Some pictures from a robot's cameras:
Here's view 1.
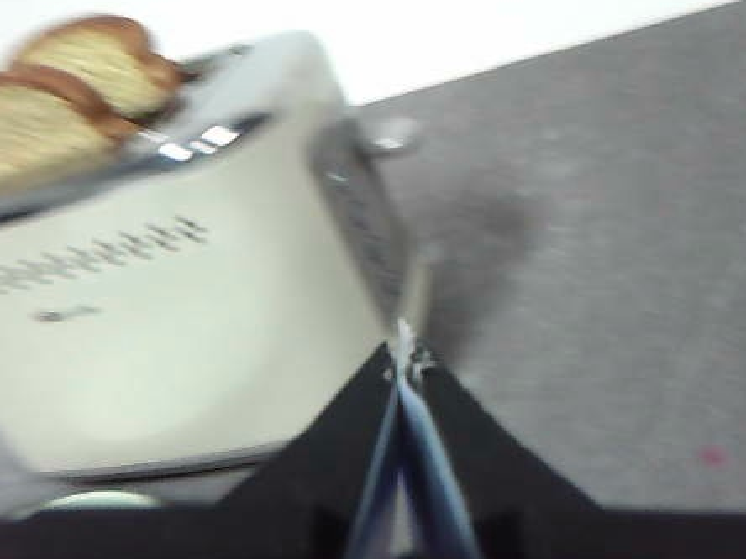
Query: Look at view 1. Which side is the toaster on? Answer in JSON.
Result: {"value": "left"}
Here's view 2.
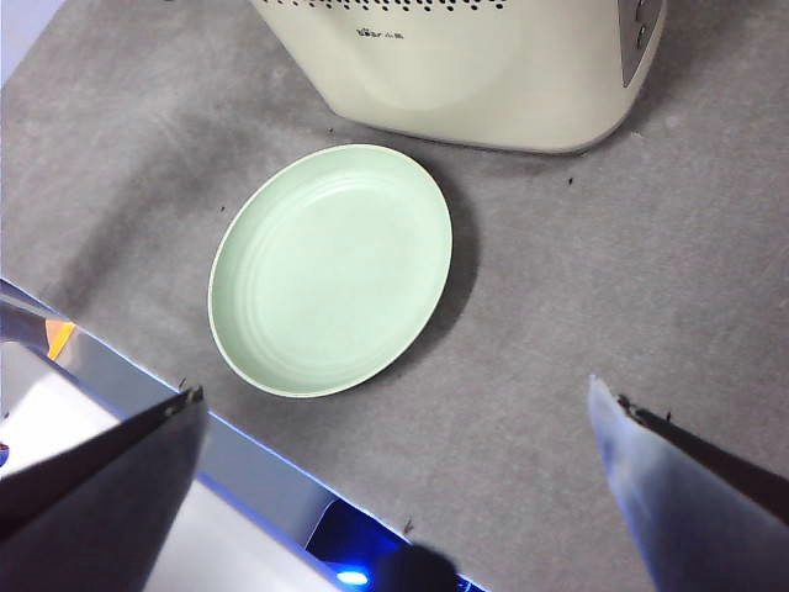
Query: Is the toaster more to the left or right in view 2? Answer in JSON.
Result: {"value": "right"}
